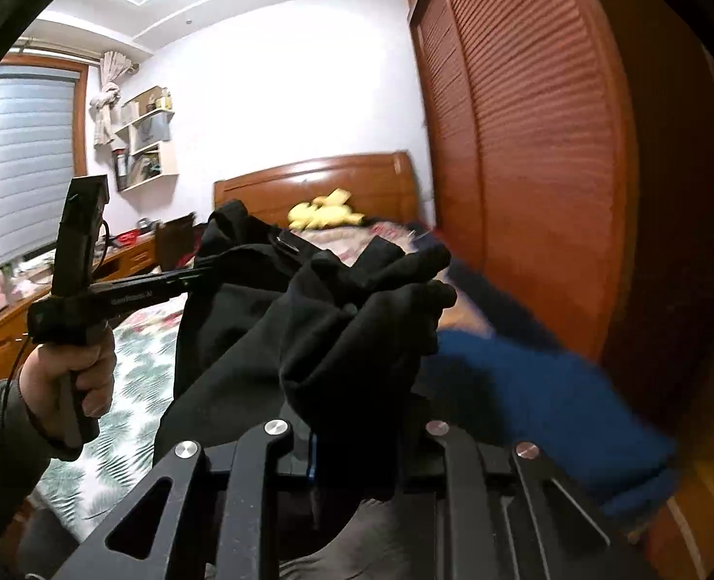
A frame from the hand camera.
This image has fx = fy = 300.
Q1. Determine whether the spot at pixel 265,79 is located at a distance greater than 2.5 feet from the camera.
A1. Yep.

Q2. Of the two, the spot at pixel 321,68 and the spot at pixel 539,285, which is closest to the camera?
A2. The spot at pixel 539,285.

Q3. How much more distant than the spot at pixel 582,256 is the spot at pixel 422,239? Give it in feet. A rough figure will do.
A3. 3 feet.

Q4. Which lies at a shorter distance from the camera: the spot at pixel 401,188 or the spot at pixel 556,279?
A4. The spot at pixel 556,279.

